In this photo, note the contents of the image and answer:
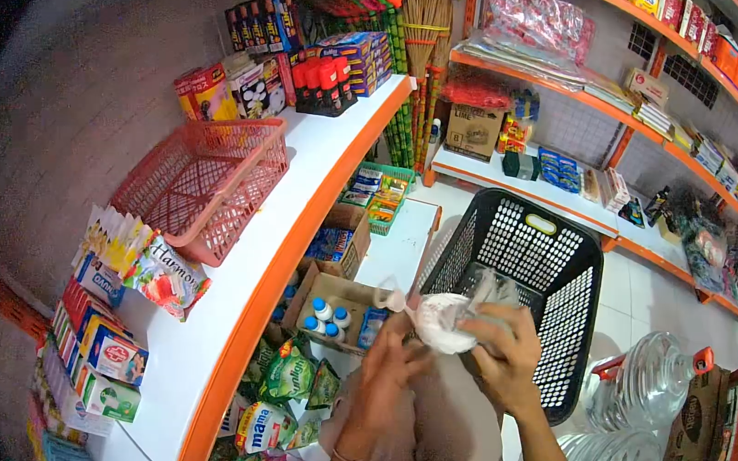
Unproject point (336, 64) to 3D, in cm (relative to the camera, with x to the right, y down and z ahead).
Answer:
(-6.7, -32.0, 47.3)

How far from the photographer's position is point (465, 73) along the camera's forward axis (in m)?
1.073

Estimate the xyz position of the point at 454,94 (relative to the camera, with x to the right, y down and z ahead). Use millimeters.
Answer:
(315, -523, 948)

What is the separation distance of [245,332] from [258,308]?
0.107ft

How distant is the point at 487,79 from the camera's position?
101.8 cm

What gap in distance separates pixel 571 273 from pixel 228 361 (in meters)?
0.931

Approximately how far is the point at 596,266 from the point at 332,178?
2.435ft

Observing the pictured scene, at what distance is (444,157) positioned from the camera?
112.4cm

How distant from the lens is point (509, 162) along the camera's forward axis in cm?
106.6

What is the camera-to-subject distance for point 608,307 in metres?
0.835

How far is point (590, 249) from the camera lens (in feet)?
2.079

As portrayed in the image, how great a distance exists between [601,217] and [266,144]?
1289 mm

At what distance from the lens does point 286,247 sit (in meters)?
0.329

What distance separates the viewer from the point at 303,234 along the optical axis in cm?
35.4

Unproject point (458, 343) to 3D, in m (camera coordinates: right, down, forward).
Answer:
(0.093, 0.118, 0.268)

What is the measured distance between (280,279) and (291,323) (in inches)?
13.07

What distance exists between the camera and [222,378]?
9.47 inches

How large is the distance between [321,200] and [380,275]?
0.491 metres
